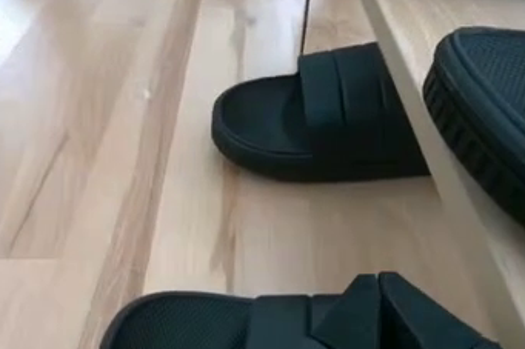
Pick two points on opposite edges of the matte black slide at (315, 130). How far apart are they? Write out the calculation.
Physical size ≈ 8.8 cm
Opposite edges: (304, 55), (323, 180)
Size in the image = √((323 - 304)² + (180 - 55)²) = 126 px
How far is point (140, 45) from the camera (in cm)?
43.3
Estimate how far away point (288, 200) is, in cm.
32.5
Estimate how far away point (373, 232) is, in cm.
31.5
